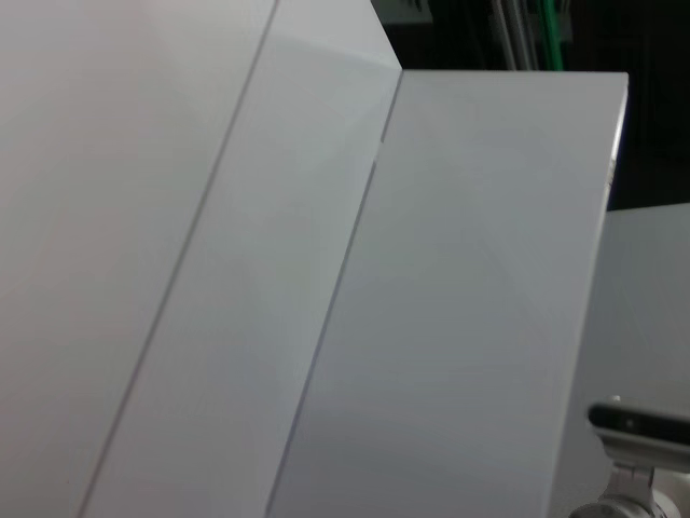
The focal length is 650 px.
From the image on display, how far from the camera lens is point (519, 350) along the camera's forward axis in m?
0.98

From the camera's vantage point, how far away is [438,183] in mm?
1165

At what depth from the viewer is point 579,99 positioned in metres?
1.15

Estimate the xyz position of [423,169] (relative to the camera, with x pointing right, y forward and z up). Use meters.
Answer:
(0.154, 1.188, 0.167)

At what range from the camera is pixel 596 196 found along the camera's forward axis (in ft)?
3.47

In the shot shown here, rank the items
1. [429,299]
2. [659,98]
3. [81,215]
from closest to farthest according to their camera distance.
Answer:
[81,215], [429,299], [659,98]

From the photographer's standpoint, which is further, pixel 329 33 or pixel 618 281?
pixel 618 281

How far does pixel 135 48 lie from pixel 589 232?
0.72 m

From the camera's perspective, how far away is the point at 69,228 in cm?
61.7

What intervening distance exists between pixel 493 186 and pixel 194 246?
1.885 ft

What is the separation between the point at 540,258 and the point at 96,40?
0.71 metres

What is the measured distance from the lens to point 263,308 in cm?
91.5

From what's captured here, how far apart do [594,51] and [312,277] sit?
12.257ft

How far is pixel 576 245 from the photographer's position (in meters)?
1.03

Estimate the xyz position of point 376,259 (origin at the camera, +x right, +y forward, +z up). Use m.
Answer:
(0.067, 1.132, 0.005)

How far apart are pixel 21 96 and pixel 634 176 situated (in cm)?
586.0

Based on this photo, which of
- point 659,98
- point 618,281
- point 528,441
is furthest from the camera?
point 659,98

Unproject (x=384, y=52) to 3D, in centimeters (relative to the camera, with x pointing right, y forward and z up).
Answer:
(8.6, 121.8, 38.8)

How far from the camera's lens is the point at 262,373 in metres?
0.93

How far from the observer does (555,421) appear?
3.029 feet

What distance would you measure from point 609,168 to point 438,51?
326.8 cm

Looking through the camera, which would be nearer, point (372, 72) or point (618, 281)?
point (372, 72)

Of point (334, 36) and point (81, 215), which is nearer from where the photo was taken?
point (81, 215)
